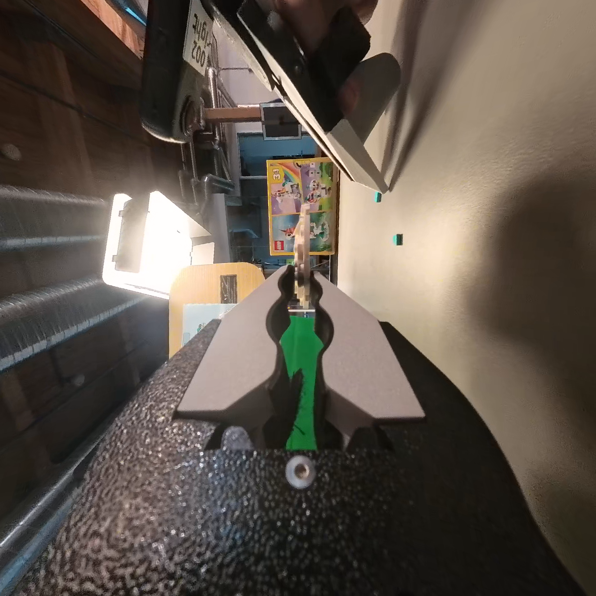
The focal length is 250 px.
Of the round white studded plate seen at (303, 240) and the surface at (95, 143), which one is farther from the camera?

the surface at (95, 143)

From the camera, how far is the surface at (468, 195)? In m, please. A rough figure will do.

~0.10 m

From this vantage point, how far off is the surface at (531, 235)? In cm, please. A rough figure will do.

~7 cm

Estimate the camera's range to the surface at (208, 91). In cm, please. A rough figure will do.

~461 cm

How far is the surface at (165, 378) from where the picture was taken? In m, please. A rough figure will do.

~0.07 m

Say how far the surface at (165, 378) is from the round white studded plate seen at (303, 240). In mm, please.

~85 mm

